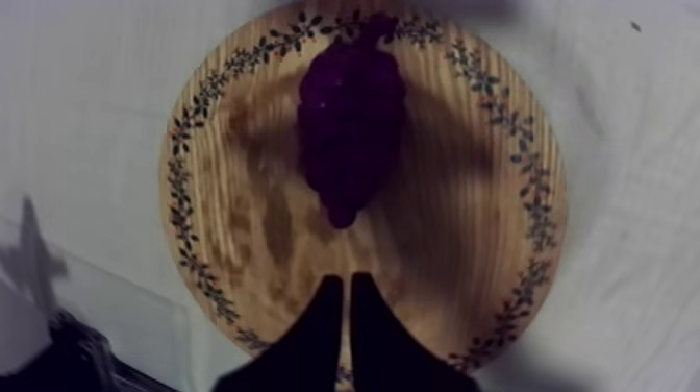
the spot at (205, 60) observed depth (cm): 27.0
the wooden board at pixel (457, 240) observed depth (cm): 27.3
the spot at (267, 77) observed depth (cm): 26.8
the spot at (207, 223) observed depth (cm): 30.9
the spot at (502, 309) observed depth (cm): 27.4
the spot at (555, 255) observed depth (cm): 25.2
